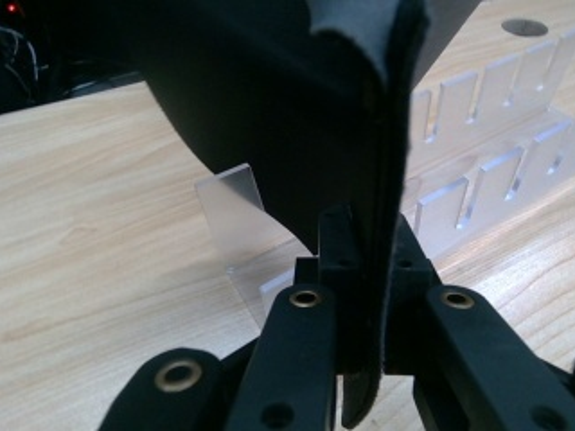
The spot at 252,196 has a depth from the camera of 193 mm.
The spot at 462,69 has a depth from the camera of 363 mm.
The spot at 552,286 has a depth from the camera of 202 mm.
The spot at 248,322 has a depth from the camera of 205 mm.
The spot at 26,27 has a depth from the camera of 1458 mm.
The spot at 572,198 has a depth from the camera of 242 mm.
